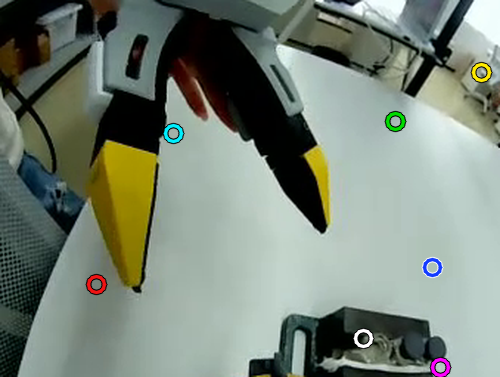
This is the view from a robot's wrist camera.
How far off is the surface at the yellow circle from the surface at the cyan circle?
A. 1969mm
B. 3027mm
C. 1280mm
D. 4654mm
D

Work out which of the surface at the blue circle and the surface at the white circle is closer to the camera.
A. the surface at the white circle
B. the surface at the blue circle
A

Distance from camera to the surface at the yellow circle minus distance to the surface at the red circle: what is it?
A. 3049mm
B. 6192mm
A

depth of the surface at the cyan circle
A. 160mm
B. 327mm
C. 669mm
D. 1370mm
B

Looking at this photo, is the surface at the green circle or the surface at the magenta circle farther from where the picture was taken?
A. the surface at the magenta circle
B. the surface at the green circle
B

